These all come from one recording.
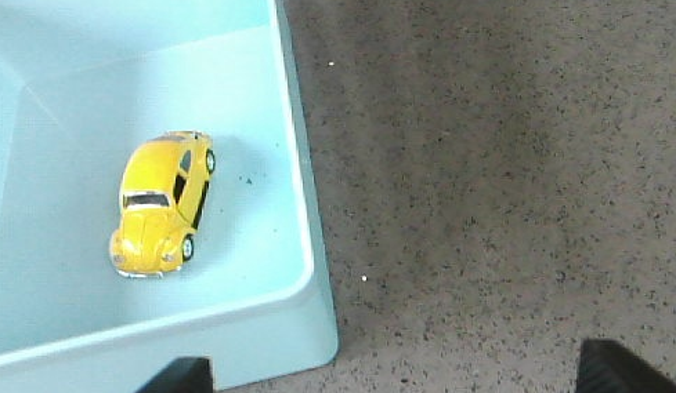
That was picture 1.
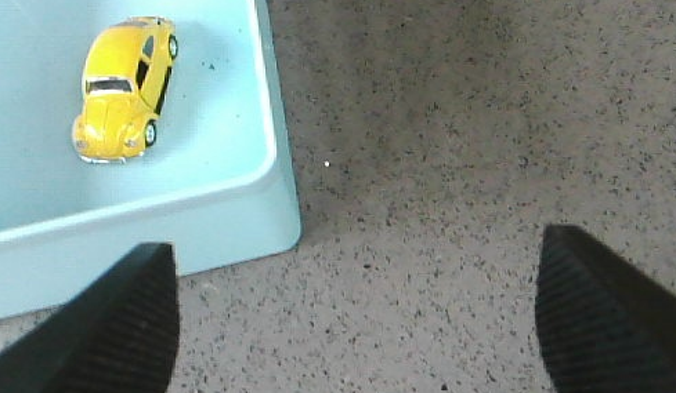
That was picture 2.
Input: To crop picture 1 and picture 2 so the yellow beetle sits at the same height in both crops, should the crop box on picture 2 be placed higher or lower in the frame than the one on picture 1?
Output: Higher
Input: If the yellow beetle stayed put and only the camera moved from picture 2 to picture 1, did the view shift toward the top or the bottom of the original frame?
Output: The top
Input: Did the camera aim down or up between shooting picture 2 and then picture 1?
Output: Up
